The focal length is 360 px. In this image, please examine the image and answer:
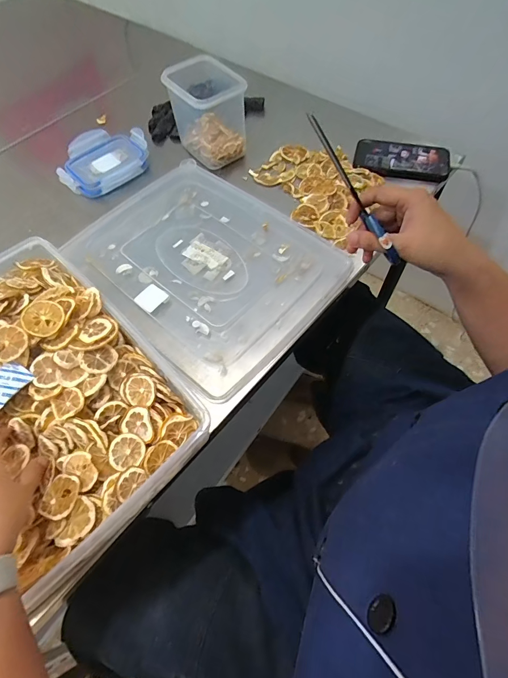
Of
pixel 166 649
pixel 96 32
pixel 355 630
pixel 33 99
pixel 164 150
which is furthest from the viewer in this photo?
pixel 33 99

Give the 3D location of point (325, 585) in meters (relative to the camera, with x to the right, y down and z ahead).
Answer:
(0.054, 0.186, 0.270)

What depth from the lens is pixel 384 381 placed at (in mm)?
547

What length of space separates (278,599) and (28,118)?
6.954 feet

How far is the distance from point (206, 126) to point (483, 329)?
0.55 m

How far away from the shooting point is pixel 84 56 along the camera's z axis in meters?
1.34

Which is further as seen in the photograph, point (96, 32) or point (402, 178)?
point (96, 32)

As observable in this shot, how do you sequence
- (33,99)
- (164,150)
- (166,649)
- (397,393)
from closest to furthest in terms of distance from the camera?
(166,649) → (397,393) → (164,150) → (33,99)

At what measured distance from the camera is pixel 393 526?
256 mm

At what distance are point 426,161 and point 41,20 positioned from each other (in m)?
1.47

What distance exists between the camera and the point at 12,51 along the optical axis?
1.39 meters

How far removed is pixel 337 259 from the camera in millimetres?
508

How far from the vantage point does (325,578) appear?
277 millimetres

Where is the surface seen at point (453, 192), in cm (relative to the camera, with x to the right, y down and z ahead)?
(34.4, -25.2, 61.8)

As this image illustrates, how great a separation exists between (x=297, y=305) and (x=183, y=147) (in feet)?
1.27

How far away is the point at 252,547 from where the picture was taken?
0.46 meters

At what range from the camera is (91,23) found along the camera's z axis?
3.880ft

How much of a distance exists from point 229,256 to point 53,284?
0.749ft

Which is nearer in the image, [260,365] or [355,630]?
[355,630]

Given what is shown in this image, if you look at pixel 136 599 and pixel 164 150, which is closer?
pixel 136 599

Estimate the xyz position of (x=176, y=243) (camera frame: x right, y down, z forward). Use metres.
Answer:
(-0.115, -0.141, 0.532)

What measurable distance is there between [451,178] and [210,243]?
411 millimetres

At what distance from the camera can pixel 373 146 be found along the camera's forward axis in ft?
1.99
